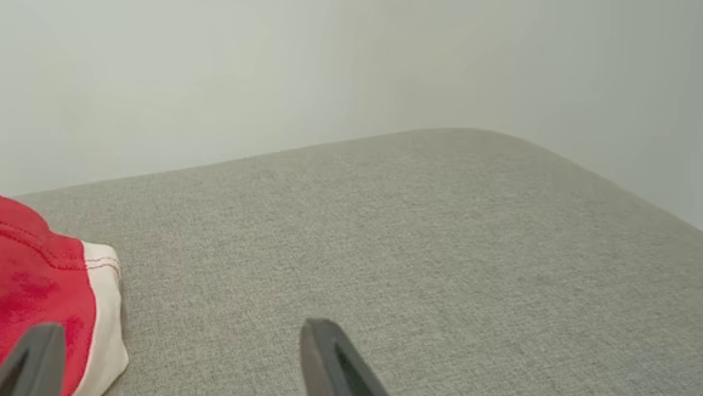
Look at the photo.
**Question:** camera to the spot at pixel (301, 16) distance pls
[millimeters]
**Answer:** 591 millimeters.

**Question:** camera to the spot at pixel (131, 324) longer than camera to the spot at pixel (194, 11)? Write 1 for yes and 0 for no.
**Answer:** 0

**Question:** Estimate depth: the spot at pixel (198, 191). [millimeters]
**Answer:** 394 millimeters.

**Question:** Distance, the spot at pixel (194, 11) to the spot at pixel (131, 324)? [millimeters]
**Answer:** 380 millimeters.

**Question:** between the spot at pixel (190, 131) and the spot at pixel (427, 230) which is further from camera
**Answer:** The spot at pixel (190, 131).

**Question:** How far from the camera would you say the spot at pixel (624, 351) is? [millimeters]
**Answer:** 257 millimeters.

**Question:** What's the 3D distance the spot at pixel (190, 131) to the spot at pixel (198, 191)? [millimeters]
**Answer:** 211 millimeters.

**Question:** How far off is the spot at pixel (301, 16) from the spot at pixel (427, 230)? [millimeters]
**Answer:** 321 millimeters.

